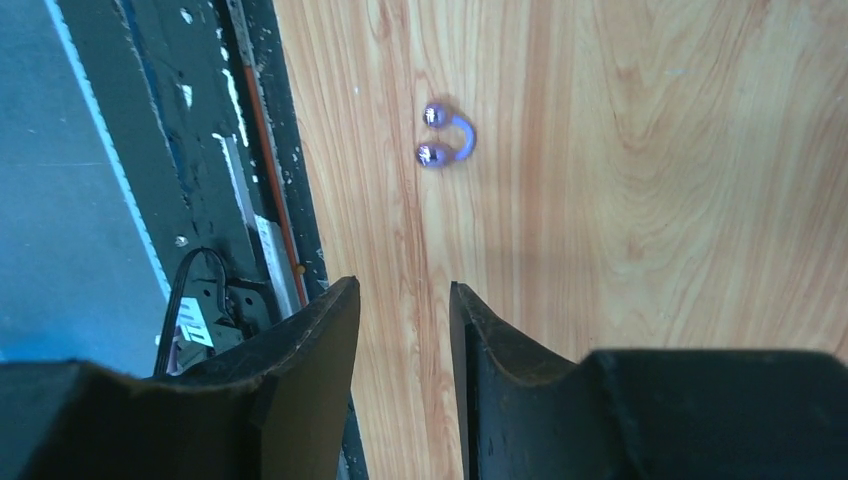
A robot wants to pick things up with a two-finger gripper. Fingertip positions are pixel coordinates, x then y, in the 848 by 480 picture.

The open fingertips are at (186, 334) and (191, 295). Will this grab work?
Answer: No

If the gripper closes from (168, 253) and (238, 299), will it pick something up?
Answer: No

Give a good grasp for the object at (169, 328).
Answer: [[167, 292], [213, 321]]

